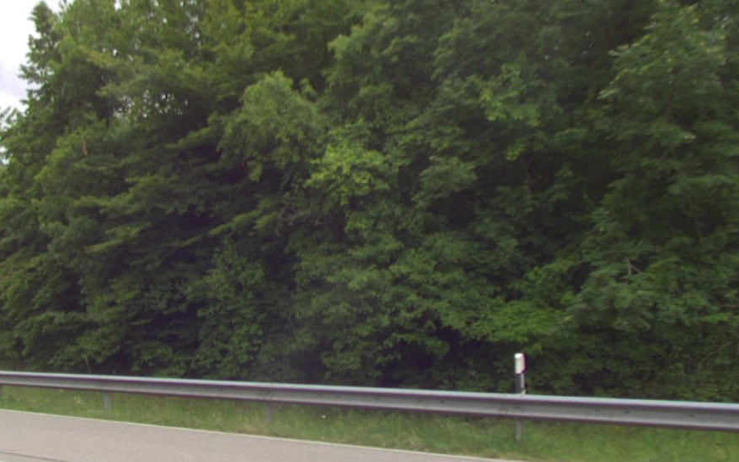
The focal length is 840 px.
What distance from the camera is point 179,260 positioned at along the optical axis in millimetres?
19738

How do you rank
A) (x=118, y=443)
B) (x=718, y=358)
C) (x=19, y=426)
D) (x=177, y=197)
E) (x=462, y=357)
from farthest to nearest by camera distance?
(x=177, y=197) > (x=462, y=357) > (x=718, y=358) > (x=19, y=426) > (x=118, y=443)

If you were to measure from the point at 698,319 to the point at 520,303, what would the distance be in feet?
8.44

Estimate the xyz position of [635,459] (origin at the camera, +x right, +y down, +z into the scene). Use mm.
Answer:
(3034, 2605, 10471)

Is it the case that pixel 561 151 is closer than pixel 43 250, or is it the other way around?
pixel 561 151

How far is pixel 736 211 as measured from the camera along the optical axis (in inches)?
581

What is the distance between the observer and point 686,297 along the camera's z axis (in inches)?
504

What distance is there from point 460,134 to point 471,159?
98cm

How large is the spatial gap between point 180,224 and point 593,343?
942 cm

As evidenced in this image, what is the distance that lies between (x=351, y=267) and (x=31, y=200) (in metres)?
11.8

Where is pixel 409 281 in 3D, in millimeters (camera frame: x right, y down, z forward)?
(592, 784, 14008)

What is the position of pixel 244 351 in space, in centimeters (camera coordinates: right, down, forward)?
(-247, 230, 1655)

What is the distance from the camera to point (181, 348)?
62.2ft

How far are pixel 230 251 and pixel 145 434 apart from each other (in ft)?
17.6

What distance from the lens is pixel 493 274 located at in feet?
47.7

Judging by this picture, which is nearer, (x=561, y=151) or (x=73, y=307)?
(x=561, y=151)

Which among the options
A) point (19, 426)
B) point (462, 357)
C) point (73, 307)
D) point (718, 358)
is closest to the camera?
point (19, 426)

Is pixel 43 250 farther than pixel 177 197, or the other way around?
pixel 43 250

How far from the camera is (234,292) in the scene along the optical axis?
55.1ft

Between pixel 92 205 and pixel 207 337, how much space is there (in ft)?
12.3

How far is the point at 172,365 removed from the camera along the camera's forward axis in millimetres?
18798

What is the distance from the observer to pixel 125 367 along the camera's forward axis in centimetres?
2115

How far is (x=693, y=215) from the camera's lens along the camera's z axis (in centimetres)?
1352
